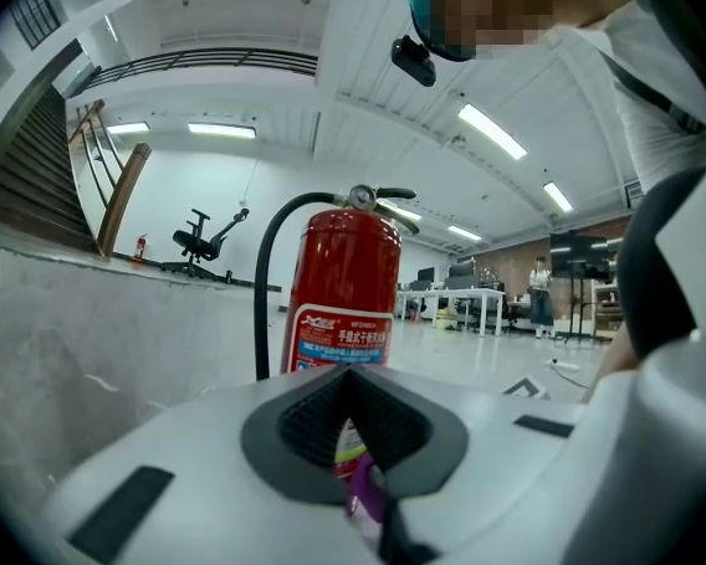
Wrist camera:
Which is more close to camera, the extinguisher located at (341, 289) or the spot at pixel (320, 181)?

The extinguisher located at (341, 289)

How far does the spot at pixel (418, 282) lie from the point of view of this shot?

Approximately 4.26 metres

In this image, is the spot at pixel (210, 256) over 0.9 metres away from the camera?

Yes

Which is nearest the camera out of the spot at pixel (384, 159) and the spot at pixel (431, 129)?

The spot at pixel (431, 129)

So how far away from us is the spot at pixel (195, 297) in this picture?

Approximately 0.35 metres

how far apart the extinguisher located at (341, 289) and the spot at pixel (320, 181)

Approximately 3.26 metres

